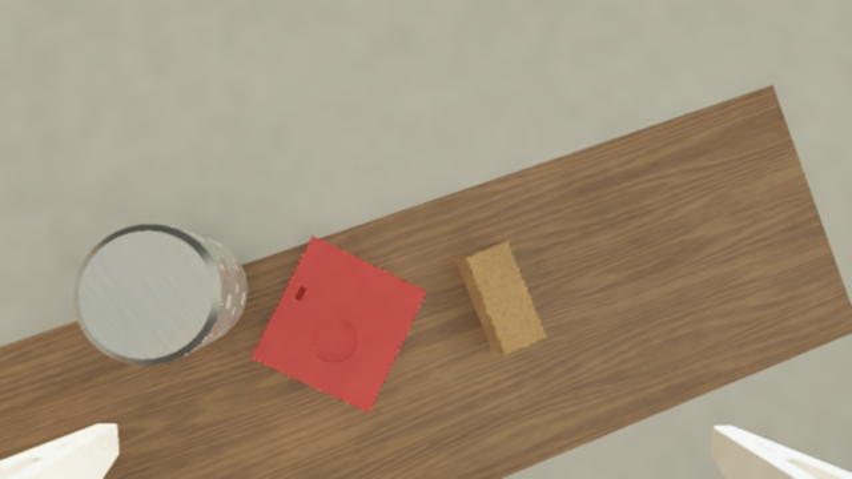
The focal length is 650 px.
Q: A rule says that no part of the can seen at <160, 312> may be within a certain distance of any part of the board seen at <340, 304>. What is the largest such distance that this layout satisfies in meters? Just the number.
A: 0.019
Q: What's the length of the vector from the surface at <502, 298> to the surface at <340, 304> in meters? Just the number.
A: 0.111
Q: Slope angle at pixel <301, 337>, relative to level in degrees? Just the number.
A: 0
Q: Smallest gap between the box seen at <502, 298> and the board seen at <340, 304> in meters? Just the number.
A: 0.029
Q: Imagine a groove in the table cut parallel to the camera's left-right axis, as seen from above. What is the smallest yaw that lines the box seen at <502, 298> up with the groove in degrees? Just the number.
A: 68
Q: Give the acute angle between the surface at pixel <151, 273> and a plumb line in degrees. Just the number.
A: 90
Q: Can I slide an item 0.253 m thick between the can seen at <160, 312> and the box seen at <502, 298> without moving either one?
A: nope
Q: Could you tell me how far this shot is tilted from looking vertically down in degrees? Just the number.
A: 9
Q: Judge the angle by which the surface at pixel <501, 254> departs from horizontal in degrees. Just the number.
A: 0
